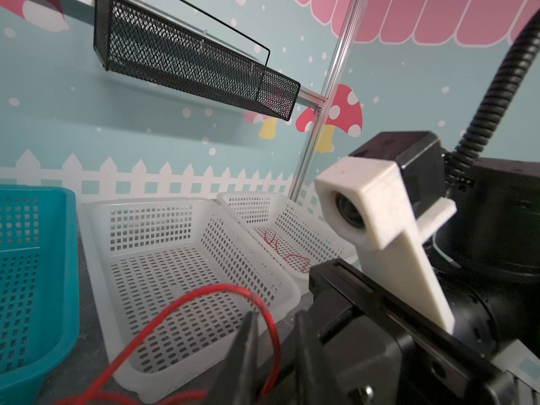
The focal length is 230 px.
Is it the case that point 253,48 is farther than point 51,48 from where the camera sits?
Yes

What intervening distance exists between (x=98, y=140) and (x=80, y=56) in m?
0.141

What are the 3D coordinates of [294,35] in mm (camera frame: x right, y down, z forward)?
(74, -459, 649)

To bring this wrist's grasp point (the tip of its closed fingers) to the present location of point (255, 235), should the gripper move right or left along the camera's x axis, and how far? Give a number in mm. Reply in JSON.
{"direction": "left", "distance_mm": 32}

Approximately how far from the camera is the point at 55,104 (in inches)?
16.20

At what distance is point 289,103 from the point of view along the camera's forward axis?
523 mm

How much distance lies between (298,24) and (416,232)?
74.1cm

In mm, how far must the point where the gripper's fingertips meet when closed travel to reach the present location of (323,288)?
57

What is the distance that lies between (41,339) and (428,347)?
426 millimetres

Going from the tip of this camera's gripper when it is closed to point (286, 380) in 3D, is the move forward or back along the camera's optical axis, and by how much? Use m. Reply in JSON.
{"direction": "back", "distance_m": 0.018}

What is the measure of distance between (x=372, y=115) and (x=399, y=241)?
2.419ft

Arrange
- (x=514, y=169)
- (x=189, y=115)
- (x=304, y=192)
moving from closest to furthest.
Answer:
(x=514, y=169)
(x=189, y=115)
(x=304, y=192)

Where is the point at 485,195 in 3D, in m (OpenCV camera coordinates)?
(0.123, -0.004, 0.126)

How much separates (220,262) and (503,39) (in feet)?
2.629

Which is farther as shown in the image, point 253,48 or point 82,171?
point 253,48

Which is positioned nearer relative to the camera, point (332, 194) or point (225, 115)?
point (332, 194)

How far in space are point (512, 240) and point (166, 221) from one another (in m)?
0.544

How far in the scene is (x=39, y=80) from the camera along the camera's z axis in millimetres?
387

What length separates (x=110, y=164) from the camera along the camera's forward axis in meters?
0.505

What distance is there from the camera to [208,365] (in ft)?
0.803

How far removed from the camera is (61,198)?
0.422 m

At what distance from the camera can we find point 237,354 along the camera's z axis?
0.069m

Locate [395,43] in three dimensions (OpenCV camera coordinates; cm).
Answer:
(38.0, -45.2, 66.2)

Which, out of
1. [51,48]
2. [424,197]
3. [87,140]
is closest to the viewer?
[424,197]

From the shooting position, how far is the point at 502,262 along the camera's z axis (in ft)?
0.411

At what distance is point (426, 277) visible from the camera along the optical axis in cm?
9.9

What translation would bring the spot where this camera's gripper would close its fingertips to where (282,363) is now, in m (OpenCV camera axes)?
(0.004, 0.014, -0.001)
